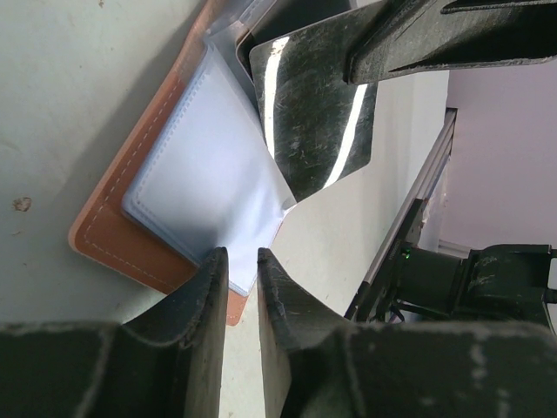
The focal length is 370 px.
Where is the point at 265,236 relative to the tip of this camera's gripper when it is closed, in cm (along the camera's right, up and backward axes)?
(0.9, 0.6, -2.6)

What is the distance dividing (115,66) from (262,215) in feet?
0.286

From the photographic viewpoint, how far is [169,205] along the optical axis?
0.117 meters

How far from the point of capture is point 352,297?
350 mm

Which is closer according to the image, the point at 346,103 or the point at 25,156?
the point at 25,156

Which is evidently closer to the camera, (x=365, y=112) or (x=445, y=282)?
(x=365, y=112)

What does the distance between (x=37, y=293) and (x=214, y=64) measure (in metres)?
0.085

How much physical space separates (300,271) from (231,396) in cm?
8.3

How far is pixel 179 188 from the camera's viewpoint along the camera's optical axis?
119mm

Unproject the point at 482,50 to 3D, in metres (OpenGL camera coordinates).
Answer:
(0.079, 0.062, -0.153)

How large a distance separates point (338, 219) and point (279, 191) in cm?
11.5

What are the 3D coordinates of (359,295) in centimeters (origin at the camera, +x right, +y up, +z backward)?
(7.6, -8.3, -36.4)

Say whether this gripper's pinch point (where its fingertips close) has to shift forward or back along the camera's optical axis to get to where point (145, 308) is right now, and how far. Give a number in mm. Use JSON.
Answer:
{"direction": "back", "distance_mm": 20}

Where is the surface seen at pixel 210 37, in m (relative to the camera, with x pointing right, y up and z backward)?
(-0.022, 0.055, -0.119)

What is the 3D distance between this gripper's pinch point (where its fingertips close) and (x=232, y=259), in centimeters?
1.0

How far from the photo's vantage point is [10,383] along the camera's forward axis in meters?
0.028

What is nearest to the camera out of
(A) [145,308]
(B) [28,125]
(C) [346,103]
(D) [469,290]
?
(B) [28,125]

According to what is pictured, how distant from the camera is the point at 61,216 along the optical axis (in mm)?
95

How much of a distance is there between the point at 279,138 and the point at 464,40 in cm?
7.9

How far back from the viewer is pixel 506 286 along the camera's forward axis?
359 mm

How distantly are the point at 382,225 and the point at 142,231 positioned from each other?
0.309 metres

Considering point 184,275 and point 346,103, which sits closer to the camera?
point 184,275

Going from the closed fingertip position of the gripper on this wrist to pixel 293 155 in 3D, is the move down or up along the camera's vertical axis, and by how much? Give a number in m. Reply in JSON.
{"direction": "up", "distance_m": 0.041}

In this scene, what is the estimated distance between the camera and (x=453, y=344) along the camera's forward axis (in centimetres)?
3.4

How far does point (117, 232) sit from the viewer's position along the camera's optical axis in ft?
0.344

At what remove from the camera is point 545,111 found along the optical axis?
55.8cm

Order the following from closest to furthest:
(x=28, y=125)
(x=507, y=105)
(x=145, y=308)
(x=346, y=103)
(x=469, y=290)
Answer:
(x=28, y=125) → (x=145, y=308) → (x=346, y=103) → (x=469, y=290) → (x=507, y=105)
